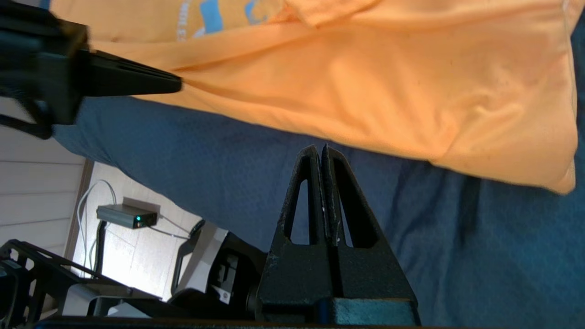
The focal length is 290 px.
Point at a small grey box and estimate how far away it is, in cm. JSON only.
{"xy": [127, 215], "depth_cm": 108.3}
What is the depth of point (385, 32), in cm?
22.4
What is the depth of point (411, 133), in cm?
20.7
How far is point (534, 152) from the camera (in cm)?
16.2
